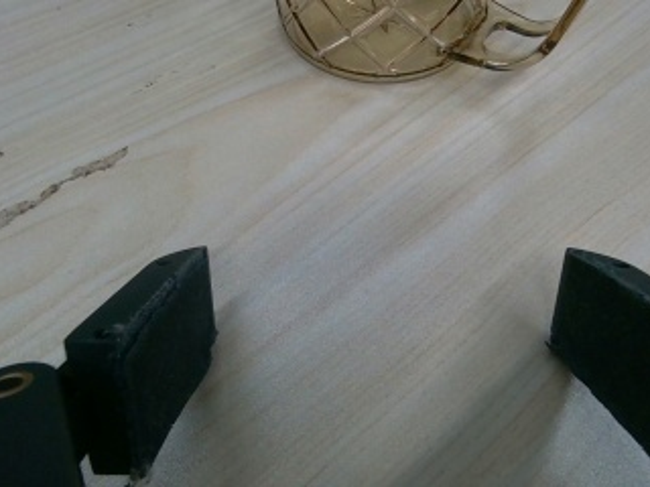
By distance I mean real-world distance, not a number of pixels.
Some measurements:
What distance separates the spot at pixel <25, 354> from the spot at pixel <370, 248>?
9.0 cm

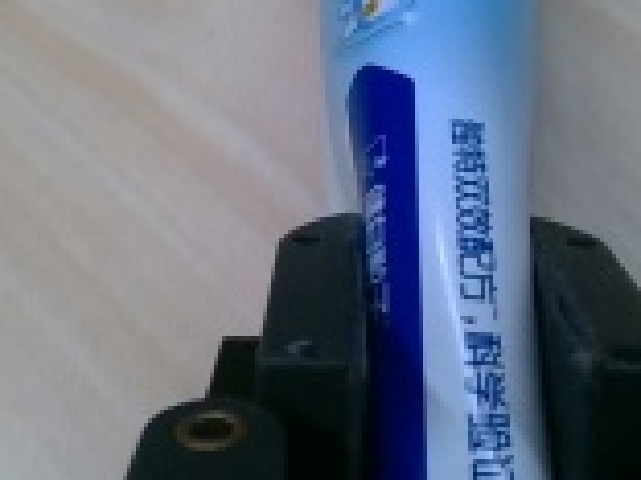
What distance separates the spot at pixel <601, 47> from the spot at pixel <359, 145>?
7.5 cm

